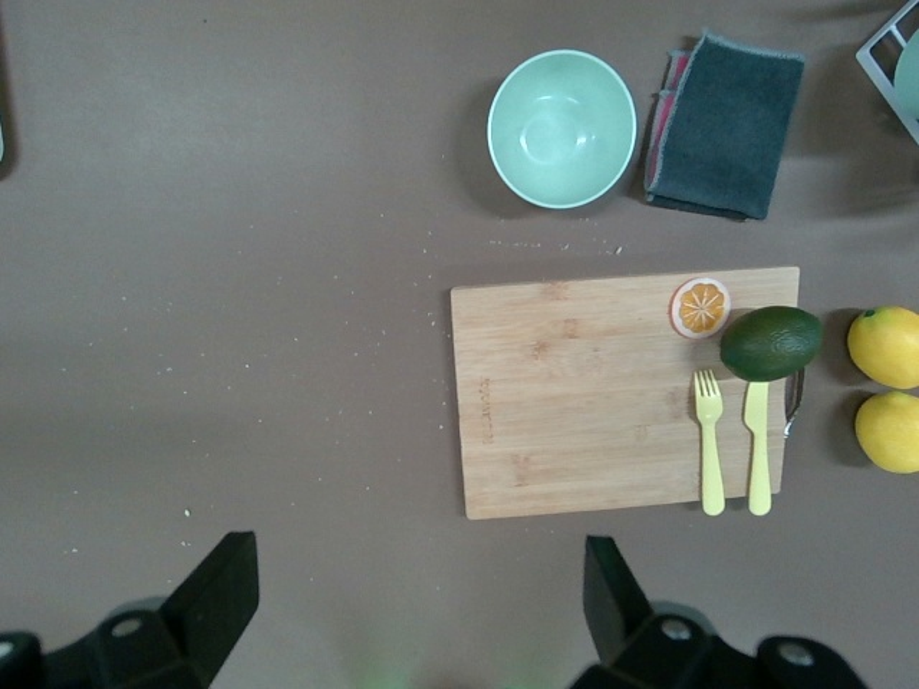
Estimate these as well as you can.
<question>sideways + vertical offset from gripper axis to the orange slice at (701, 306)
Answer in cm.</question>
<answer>right 23.6 cm, up 5.6 cm</answer>
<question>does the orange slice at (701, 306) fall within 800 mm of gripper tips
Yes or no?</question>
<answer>yes</answer>
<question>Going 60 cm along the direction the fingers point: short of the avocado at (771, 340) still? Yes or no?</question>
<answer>no</answer>
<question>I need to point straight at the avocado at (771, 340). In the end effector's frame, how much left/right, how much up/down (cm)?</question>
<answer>right 27.7 cm, up 2.9 cm</answer>
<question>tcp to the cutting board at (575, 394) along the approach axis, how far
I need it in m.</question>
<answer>0.369 m</answer>
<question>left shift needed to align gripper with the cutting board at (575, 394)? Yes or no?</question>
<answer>no</answer>
